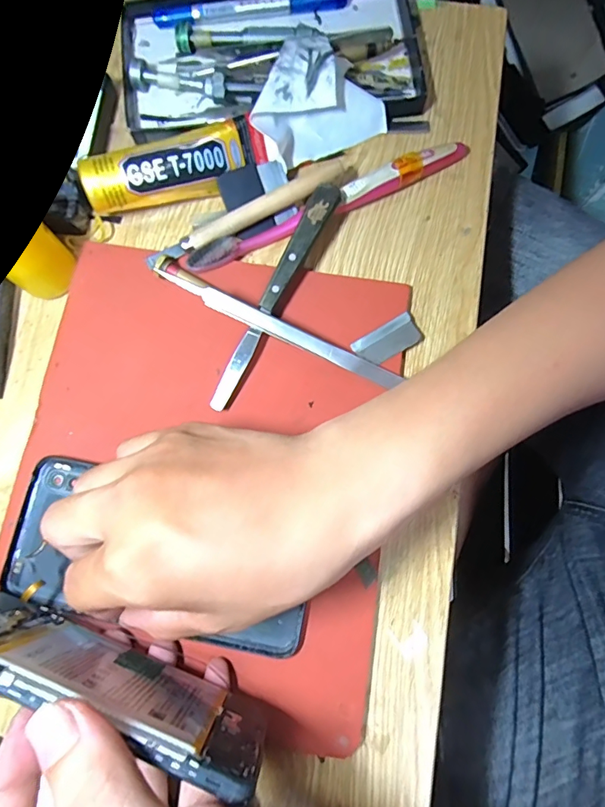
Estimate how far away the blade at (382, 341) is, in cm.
26.6
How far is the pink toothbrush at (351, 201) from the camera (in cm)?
27.9
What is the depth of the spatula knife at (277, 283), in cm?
26.2
